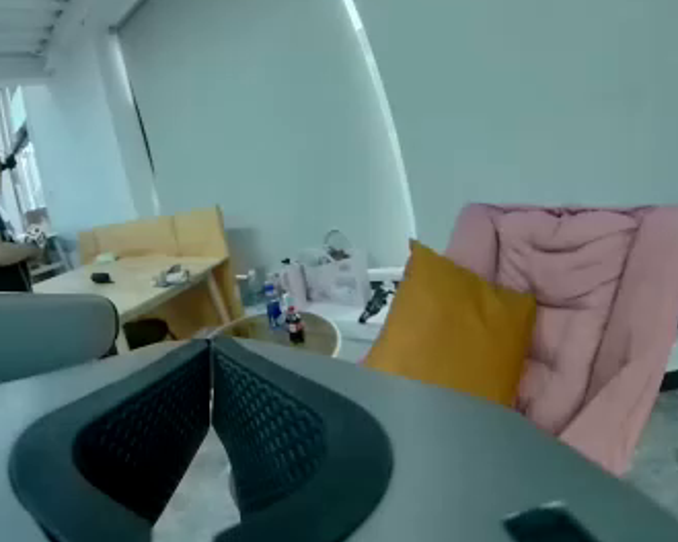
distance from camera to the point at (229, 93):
55.6 in
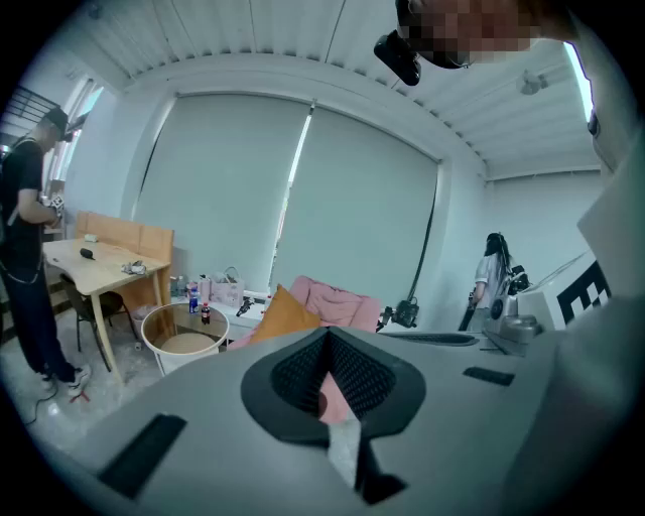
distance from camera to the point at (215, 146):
42.5 in
